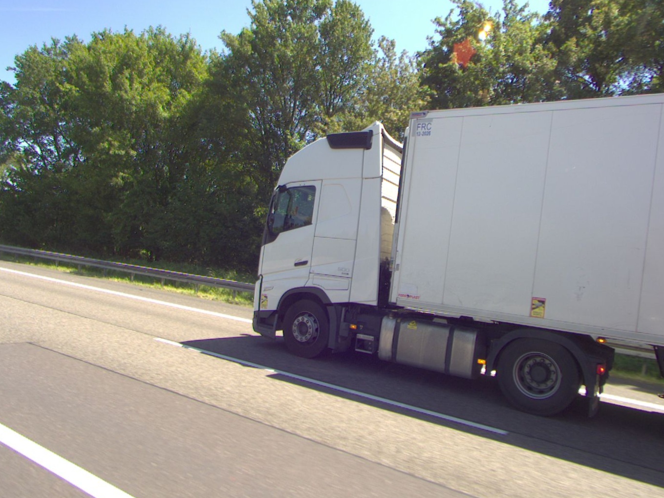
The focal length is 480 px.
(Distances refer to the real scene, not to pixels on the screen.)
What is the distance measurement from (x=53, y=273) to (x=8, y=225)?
19.1 meters

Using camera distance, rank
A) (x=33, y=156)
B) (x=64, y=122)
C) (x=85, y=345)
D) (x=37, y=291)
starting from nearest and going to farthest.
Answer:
(x=85, y=345) < (x=37, y=291) < (x=64, y=122) < (x=33, y=156)

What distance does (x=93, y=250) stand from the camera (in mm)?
31247

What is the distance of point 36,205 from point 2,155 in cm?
645

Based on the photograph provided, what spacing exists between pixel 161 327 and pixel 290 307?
3.17 m

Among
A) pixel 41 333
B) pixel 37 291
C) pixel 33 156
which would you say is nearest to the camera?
pixel 41 333

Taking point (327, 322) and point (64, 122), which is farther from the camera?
point (64, 122)

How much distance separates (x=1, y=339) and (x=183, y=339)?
276 cm

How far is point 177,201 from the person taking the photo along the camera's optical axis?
82.8 feet

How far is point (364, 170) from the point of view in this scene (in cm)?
794

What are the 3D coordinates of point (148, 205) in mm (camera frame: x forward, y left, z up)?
(27226, 10277, 2307)

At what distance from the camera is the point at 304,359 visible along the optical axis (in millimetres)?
8195

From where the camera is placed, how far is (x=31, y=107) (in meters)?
31.3

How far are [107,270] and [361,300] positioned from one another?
2051 cm

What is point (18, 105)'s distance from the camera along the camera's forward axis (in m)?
30.8

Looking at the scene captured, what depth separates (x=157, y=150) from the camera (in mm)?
28564

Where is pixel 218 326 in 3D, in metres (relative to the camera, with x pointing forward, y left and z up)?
(10.78, 2.57, -1.68)

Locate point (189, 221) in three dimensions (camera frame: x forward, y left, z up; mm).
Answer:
(24463, 7207, 1306)

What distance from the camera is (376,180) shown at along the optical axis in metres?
7.81

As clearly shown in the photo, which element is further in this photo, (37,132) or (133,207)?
(37,132)

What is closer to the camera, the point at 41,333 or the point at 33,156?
the point at 41,333

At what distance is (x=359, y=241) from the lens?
7810mm

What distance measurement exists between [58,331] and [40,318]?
149 cm
